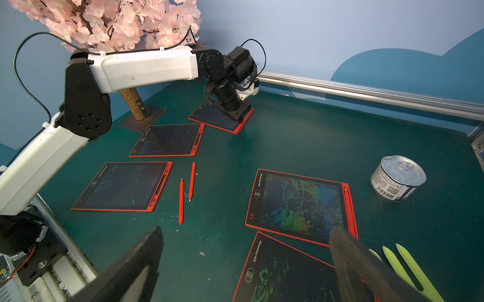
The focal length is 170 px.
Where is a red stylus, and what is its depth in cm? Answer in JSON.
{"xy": [190, 194], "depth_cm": 43.8}
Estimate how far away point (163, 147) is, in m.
0.57
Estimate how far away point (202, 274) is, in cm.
32.3
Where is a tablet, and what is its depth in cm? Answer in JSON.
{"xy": [298, 205], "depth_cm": 39.6}
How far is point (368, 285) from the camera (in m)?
0.07
